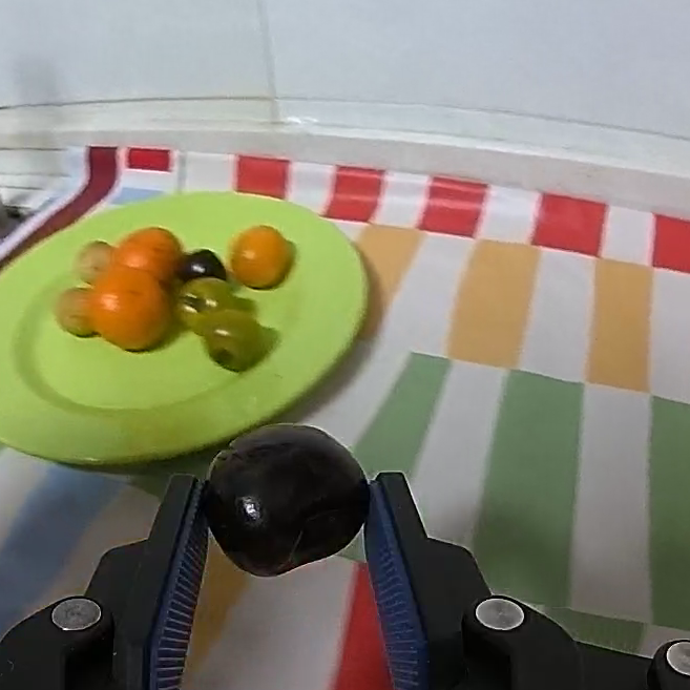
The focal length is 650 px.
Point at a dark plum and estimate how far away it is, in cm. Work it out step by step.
Location: (286, 513)
Edges: (260, 429), (310, 563)
Apparent size = √((310 - 260)² + (563 - 429)²) = 143 px
True size ≈ 2.6 cm
Depth = focal length · true size / apparent size = 650 · 2.6 / 143 = 11.8 cm
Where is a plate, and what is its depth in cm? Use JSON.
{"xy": [330, 320], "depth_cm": 30.1}
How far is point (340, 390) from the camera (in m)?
0.288
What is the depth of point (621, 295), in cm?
31.5
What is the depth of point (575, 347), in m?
0.290
